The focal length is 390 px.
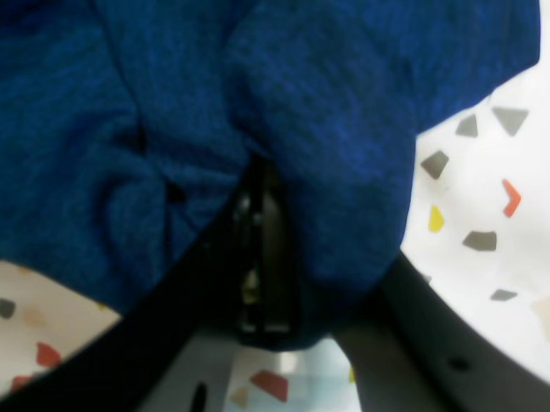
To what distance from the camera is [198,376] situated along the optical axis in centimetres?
6.8

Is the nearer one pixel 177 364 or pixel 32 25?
pixel 177 364

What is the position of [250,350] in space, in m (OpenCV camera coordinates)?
(-0.008, 0.046, 0.122)

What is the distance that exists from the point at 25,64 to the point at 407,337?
0.111m

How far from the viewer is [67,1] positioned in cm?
10.1

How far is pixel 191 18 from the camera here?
0.098 m

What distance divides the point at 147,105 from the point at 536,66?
0.338 feet

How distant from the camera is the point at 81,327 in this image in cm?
12.2

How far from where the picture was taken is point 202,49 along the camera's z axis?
0.327ft

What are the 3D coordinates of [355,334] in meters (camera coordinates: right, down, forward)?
(0.018, 0.028, 0.084)

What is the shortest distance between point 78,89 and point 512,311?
14.1cm

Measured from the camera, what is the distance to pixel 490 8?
9.1cm

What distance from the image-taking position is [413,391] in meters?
0.058

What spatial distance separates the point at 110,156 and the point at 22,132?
0.022 metres

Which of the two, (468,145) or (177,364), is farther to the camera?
(468,145)

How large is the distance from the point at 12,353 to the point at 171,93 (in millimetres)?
98

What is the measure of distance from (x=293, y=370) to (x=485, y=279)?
0.066 meters

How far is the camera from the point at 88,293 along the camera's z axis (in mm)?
109

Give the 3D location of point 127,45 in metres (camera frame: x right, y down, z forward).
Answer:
(-0.037, -0.040, 0.101)

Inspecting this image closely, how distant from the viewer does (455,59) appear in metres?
0.092

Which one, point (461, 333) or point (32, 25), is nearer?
point (461, 333)
